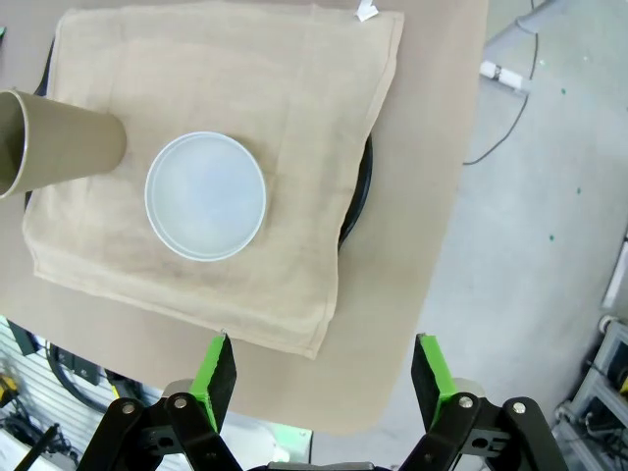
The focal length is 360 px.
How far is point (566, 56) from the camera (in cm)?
106.0
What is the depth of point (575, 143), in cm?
114.0
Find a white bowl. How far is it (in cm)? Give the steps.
Position in the image: (207, 196)
Endpoints: (205, 131), (205, 261)
Span in the image = 261 - 131 = 130 px
Actual span ≈ 12.4 cm
Distance from the camera = focal length × actual span / span in the image = 360 × 12.4 / 130 = 34.3 cm
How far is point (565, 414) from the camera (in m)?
1.27
